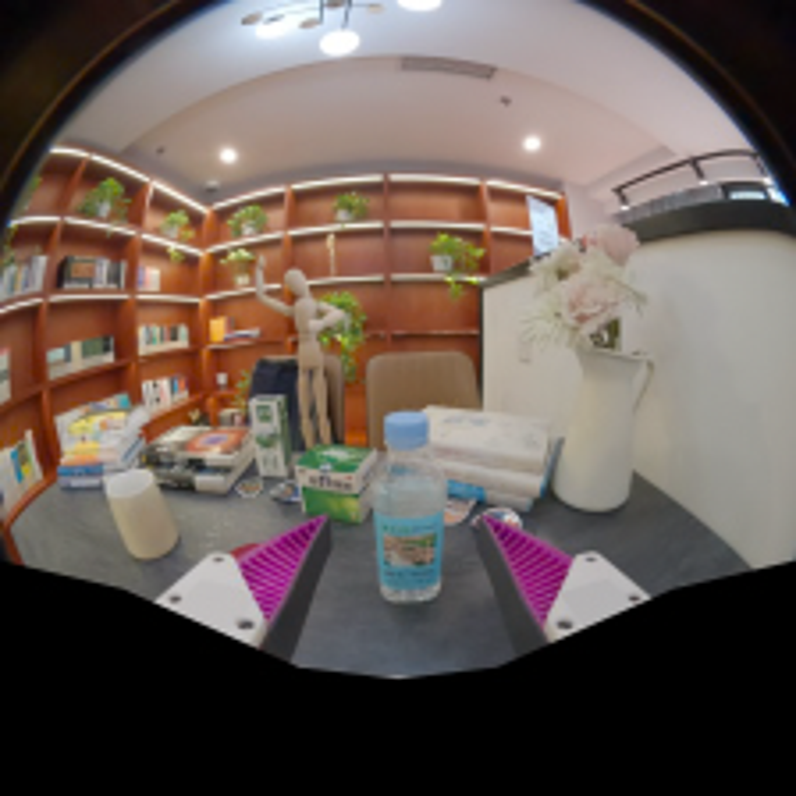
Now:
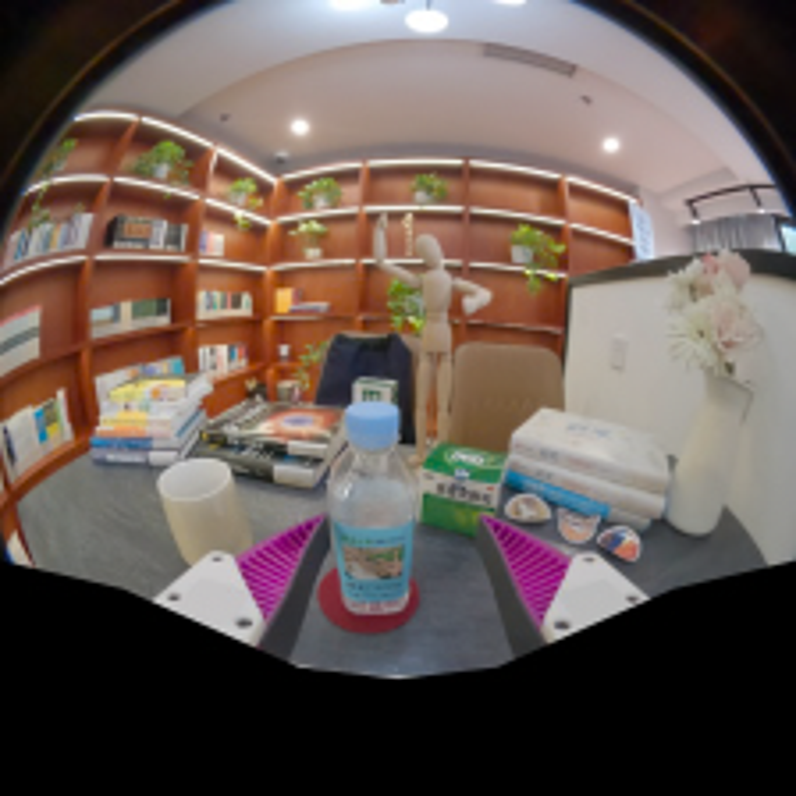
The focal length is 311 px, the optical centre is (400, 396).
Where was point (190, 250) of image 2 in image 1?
[129, 287]
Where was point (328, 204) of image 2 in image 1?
[255, 230]
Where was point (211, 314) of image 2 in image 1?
[151, 349]
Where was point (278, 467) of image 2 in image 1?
[199, 478]
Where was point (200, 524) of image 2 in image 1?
[135, 514]
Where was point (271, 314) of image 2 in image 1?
[207, 344]
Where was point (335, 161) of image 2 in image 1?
[261, 187]
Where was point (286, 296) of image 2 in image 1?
[219, 325]
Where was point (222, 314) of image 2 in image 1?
[161, 348]
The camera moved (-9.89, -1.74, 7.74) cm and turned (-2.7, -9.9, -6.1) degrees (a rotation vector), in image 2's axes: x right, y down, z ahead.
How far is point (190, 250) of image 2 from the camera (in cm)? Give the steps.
Same point in image 1: (129, 287)
Lens distortion: too large to triangulate
Estimated depth ≈ 160.8 cm
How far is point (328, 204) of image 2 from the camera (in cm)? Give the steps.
Same point in image 1: (255, 230)
Lens distortion: too large to triangulate
Estimated depth ≈ 233.4 cm
